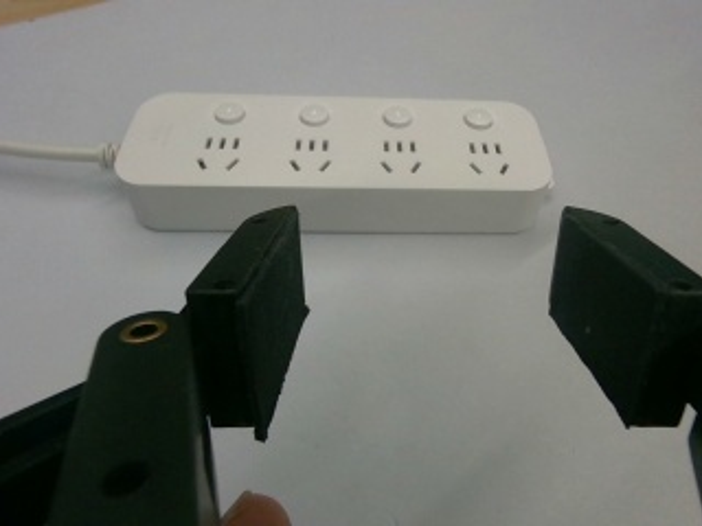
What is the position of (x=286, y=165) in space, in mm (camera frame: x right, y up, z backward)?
(-29, 45, -224)

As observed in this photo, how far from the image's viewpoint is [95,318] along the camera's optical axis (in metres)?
0.214

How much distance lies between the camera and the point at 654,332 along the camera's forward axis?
0.072 meters

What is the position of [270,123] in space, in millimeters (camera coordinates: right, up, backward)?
(-39, 69, -241)

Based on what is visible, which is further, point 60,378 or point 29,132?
point 29,132

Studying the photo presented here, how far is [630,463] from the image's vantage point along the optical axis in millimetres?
171

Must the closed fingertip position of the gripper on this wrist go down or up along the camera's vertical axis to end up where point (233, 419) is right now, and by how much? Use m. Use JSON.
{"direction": "down", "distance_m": 0.025}

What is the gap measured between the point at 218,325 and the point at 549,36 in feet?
1.246

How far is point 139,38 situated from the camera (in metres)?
0.346

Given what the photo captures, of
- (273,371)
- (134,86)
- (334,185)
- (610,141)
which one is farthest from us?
(134,86)

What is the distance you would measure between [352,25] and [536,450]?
1.063 ft

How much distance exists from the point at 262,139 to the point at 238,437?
0.444 ft

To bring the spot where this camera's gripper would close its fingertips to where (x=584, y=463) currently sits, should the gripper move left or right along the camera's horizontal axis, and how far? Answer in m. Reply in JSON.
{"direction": "right", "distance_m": 0.068}

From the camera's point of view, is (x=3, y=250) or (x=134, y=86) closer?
(x=3, y=250)

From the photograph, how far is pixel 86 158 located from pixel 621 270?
247mm

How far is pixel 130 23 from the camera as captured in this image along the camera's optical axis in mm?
358

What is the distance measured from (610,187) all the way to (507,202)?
0.083 metres

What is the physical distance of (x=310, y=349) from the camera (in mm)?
204

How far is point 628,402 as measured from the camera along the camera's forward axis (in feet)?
0.260

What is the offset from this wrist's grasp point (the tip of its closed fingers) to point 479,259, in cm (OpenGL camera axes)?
(4.3, 0.4, -12.0)

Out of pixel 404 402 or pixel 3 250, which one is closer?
pixel 404 402

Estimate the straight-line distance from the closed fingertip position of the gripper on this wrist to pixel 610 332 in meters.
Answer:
0.040

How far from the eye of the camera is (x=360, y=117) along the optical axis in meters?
0.245

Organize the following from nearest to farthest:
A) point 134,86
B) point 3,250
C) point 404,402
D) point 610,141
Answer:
point 404,402 → point 3,250 → point 610,141 → point 134,86

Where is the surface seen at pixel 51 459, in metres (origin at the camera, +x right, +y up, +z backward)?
(-0.042, -0.028, -0.071)

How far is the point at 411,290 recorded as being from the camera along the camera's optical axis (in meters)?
0.220

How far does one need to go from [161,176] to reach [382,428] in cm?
14.5
